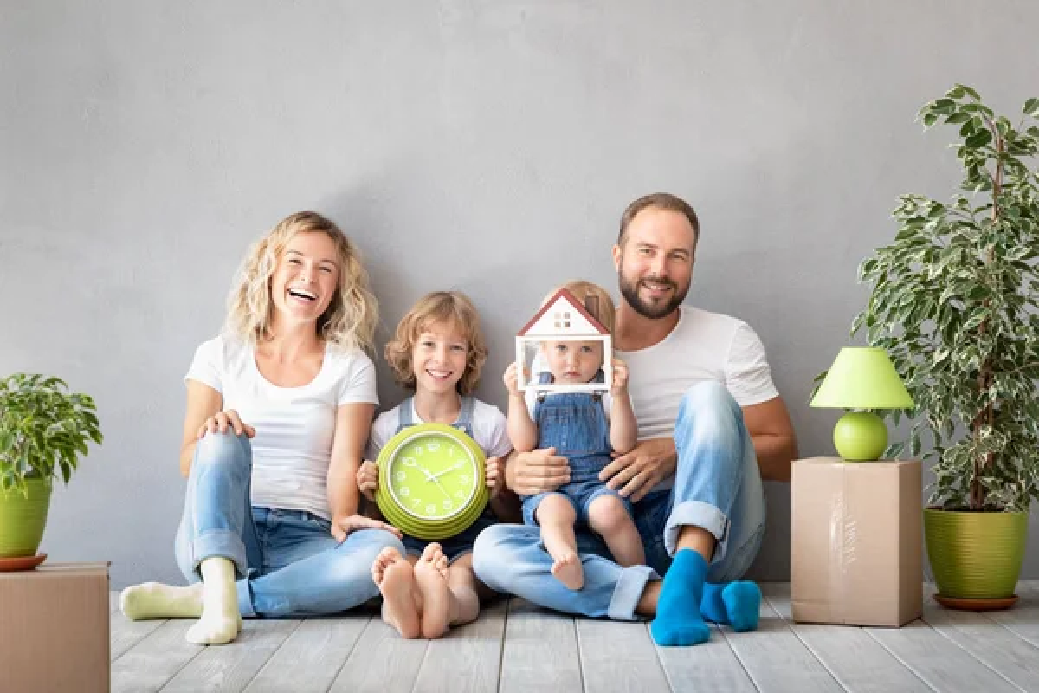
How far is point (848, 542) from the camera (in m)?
2.725
